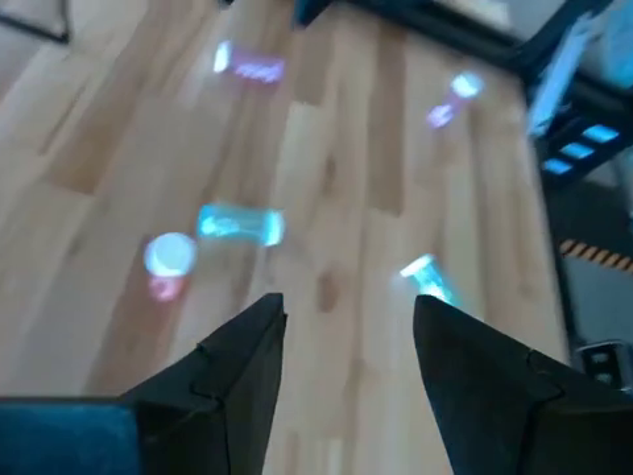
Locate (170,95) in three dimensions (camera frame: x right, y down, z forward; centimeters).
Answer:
(-13.5, -13.1, 39.4)

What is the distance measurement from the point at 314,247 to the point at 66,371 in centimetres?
20.3

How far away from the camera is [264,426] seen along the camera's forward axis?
3.19 inches

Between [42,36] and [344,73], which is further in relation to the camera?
[344,73]

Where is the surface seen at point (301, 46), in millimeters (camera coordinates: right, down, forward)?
(-17, -219, 490)

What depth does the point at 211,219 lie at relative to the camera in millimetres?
340

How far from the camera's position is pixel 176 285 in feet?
1.03

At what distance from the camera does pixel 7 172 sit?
0.31 meters

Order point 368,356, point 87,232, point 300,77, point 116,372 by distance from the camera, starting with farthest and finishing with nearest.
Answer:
point 300,77 → point 368,356 → point 87,232 → point 116,372

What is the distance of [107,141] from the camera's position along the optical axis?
13.81 inches

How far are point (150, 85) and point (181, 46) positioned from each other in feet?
0.21

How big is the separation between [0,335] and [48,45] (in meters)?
0.26

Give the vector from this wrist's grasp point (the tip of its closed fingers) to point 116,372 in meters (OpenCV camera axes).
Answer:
(-0.141, 0.068, 0.168)

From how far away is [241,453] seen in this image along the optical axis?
0.07m

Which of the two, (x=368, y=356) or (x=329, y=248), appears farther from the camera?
(x=329, y=248)

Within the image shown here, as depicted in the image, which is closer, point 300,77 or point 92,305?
point 92,305

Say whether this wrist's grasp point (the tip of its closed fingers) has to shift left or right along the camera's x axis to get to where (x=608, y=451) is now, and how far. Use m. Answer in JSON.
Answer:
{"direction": "right", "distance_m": 0.022}

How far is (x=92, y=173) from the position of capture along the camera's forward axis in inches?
13.15

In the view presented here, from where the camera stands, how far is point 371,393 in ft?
1.08

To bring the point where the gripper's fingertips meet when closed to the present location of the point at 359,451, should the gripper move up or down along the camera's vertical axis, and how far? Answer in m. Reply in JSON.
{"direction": "down", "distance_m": 0.136}

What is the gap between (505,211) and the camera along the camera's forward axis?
48.1cm

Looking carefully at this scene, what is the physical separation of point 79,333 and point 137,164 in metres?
0.14

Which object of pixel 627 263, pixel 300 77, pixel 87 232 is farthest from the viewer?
pixel 627 263

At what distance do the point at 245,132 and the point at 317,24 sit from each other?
20.7cm

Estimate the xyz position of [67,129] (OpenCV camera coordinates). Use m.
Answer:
(-0.201, -0.087, 0.344)

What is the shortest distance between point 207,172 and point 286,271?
0.11 meters

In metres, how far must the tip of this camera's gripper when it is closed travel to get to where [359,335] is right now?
0.25
